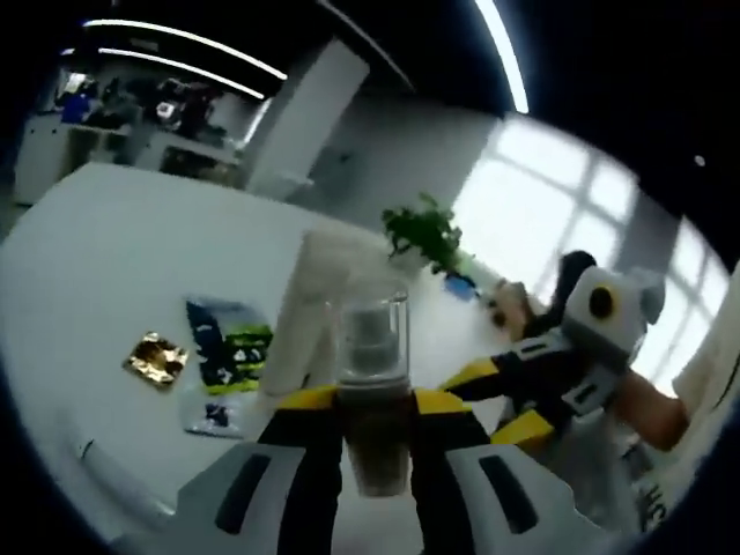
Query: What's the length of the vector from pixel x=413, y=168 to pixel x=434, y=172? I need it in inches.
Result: Best guess: 11.0 in.
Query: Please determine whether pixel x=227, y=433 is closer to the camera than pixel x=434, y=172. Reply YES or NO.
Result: YES.
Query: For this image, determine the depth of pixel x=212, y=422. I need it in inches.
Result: Around 6.1 in.
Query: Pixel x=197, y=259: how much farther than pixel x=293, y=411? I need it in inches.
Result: 10.5 in.
